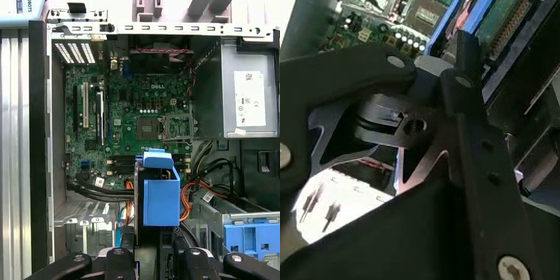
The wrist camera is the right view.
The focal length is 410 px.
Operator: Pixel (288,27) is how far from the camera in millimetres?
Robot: 327
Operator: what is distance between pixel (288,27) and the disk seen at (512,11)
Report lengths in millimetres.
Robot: 245
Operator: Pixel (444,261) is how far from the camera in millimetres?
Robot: 70
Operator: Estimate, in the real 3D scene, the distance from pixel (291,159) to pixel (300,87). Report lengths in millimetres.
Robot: 21
